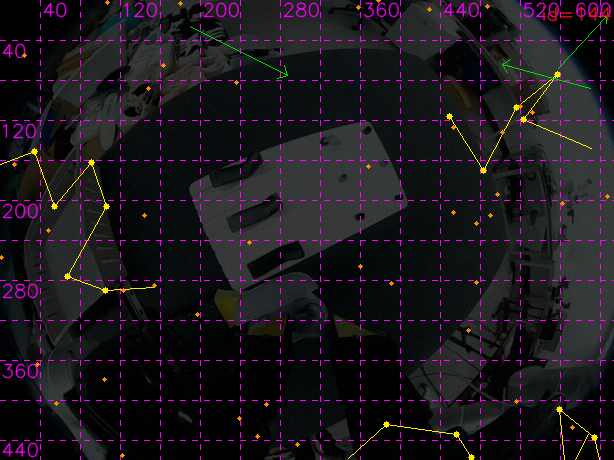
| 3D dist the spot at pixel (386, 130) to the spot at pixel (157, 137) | 388 millimetres |
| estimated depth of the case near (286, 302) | 102 millimetres |
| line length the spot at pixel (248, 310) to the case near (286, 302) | 21 millimetres |
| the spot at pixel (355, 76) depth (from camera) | 292 millimetres |
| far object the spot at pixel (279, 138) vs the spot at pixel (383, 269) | the spot at pixel (383, 269) |
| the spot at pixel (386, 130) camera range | 305 millimetres |
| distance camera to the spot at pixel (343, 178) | 277 millimetres |
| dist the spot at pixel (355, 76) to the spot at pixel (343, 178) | 238 millimetres |
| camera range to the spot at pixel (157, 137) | 222 millimetres |
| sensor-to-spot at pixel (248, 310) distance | 99 millimetres |
